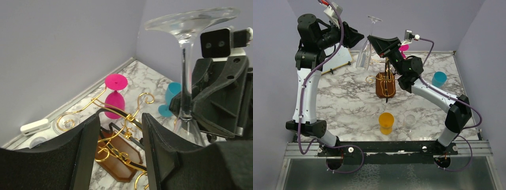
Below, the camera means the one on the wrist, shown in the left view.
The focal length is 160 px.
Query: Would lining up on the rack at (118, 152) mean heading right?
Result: no
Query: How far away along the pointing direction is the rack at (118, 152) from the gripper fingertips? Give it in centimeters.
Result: 10.5cm
